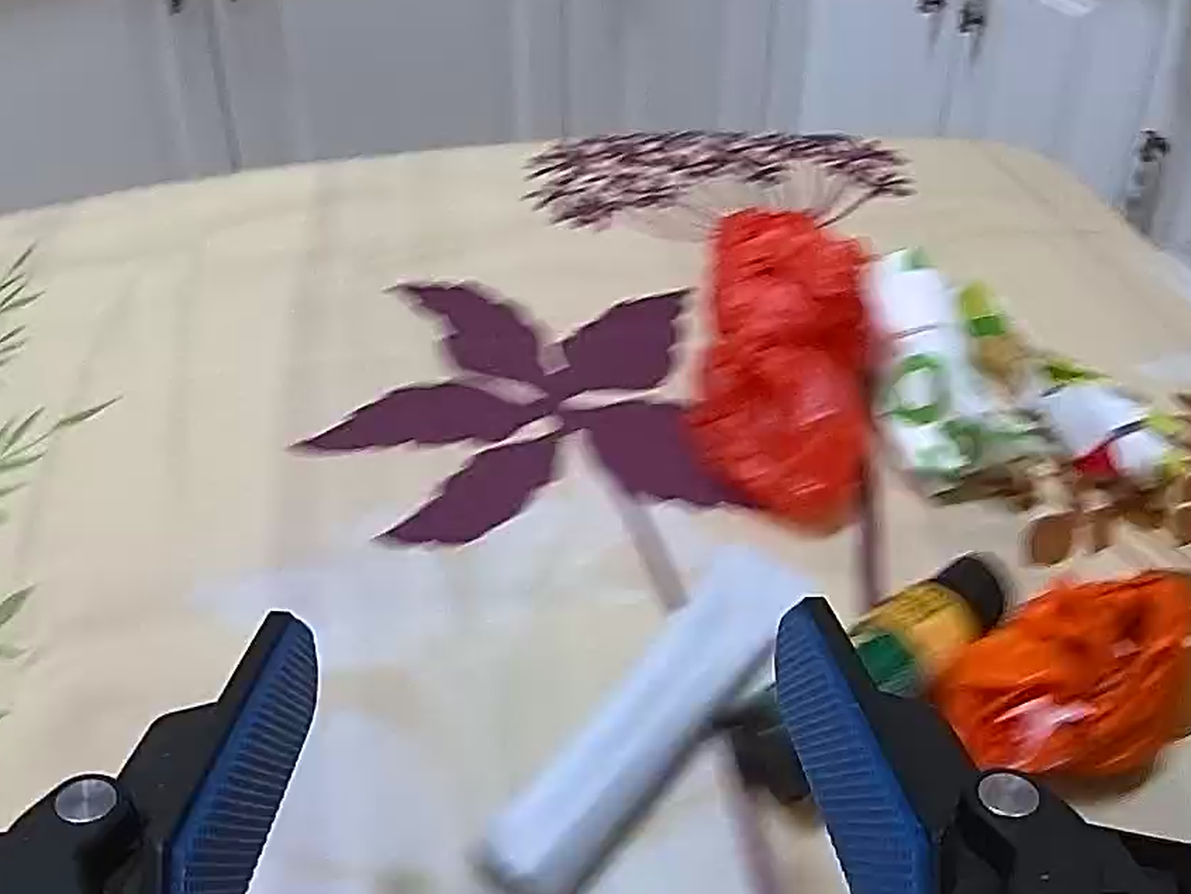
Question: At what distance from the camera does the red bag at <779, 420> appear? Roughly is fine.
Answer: 21 centimetres

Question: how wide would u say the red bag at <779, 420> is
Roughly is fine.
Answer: 4 centimetres

